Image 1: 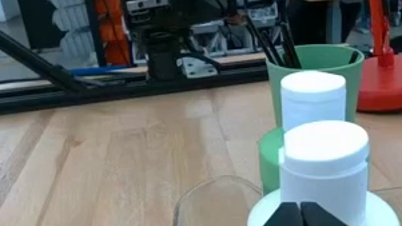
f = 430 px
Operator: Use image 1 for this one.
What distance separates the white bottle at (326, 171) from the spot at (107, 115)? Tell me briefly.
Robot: roughly 54.4 centimetres
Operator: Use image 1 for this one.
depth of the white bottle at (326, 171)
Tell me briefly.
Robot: Close to 13.2 centimetres.
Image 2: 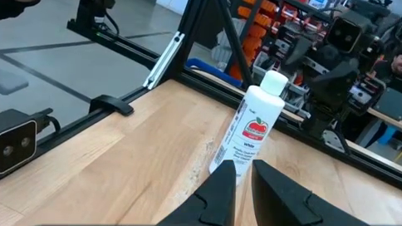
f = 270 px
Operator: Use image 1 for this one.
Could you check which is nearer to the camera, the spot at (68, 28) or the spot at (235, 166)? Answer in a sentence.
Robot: The spot at (235, 166) is the nearer one.
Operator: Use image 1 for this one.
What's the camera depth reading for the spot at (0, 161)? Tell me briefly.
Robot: 54.6 centimetres from the camera.
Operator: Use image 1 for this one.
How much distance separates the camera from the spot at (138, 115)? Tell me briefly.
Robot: Close to 63.4 centimetres.
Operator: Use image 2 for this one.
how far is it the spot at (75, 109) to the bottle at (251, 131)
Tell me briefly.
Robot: About 181.4 centimetres, straight-line.
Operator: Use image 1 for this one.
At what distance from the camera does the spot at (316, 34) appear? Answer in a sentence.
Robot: The spot at (316, 34) sits about 255.6 centimetres away.
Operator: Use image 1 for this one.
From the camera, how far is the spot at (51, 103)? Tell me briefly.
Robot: 70.2 centimetres or so.
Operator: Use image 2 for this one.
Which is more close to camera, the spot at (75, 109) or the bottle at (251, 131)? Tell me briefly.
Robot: the bottle at (251, 131)
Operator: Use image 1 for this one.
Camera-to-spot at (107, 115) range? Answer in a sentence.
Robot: I'd estimate 64.8 centimetres.
